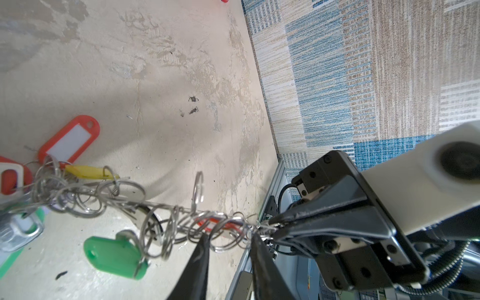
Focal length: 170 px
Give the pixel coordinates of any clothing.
no clothing in view
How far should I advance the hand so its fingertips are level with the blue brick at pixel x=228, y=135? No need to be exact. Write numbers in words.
not in this picture
